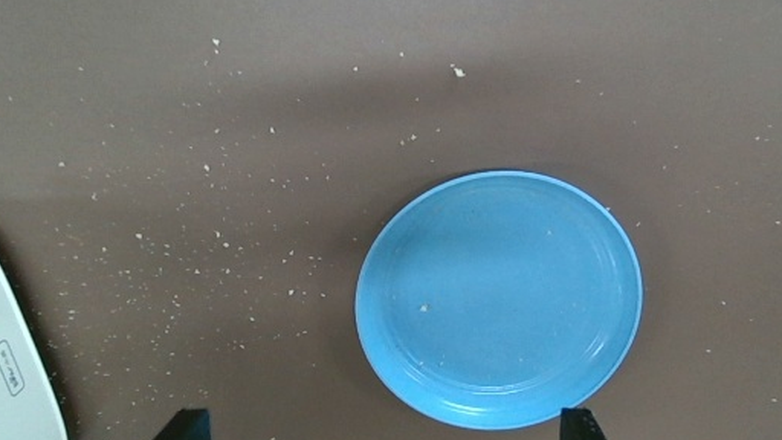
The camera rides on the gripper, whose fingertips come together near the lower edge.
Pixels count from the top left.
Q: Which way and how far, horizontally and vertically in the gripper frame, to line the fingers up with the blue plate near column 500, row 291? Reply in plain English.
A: The alignment correction needed for the blue plate near column 500, row 291 in the gripper's frame is 6.4 cm to the right and 2.8 cm down.
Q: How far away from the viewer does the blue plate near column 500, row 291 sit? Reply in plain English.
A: The distance from the camera to the blue plate comes out to 42.4 cm.
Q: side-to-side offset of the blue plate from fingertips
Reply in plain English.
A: The sideways correction needed to align the end effector with the blue plate is 6.4 cm to the right.
